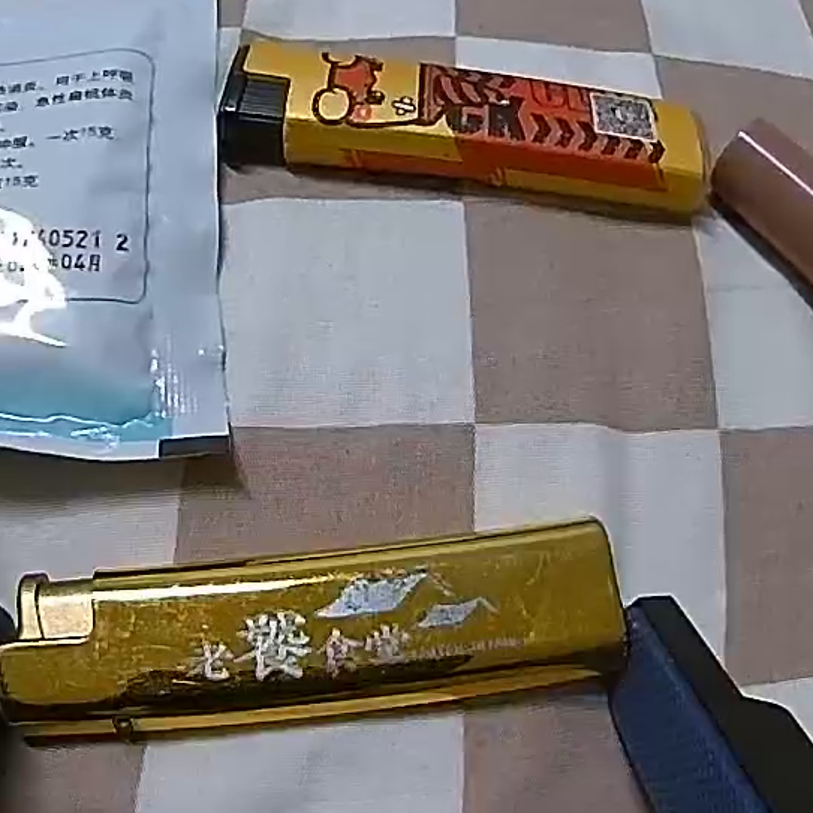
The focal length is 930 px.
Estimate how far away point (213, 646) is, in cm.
10.4
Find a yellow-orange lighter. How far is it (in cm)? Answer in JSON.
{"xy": [304, 105], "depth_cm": 14.0}
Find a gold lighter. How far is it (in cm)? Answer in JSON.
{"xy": [403, 625], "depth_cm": 10.5}
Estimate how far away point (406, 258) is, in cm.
13.8
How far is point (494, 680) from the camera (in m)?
0.105
